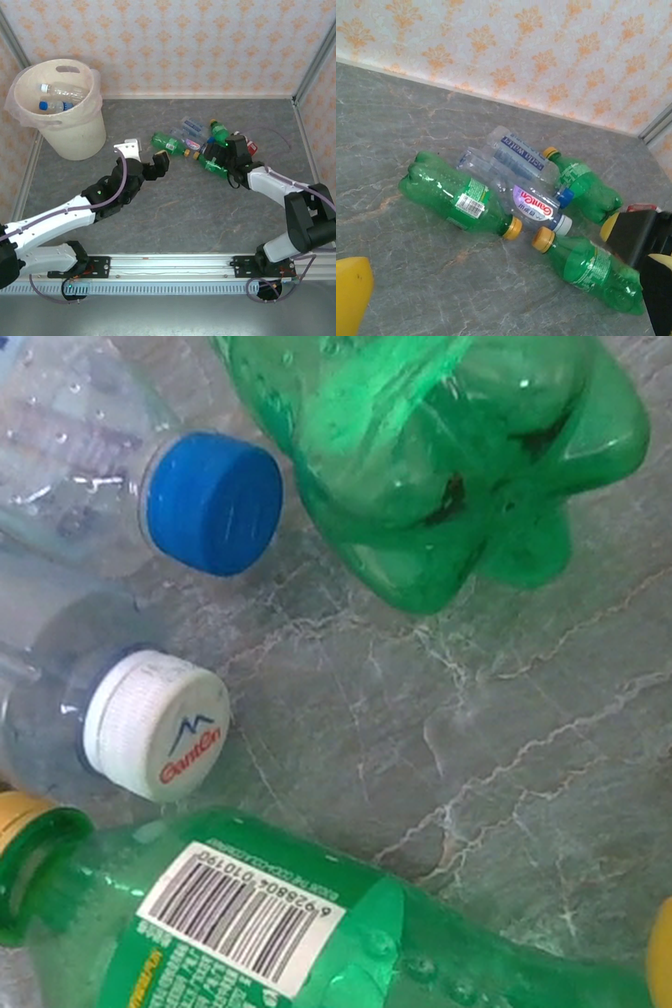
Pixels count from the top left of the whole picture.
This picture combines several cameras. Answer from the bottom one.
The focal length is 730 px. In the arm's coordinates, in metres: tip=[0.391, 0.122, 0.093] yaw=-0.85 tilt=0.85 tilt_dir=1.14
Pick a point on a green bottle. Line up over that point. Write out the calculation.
Green bottle: pixel (243, 925)
Where the gripper would land: (350, 923)
Offset right in the picture ≈ -0.017 m
Offset up in the picture ≈ -0.001 m
Picture right, in the arm's axes = (cos(yaw), sin(yaw)) = (cos(-0.85), sin(-0.85)) = (0.660, -0.751)
Picture up, in the arm's axes = (-sin(yaw), cos(yaw)) = (0.751, 0.660)
Move = offset right × picture right + offset up × picture up = -0.017 × (0.660, -0.751) + (-0.001) × (0.751, 0.660) = (-0.012, 0.012) m
New position = tip + move = (0.391, 0.122) + (-0.012, 0.012) = (0.379, 0.134) m
Length of the move = √((-0.012)² + 0.012²) = 0.017 m
Already lined up (within 0.02 m)? 0.017 < 0.02, so yes
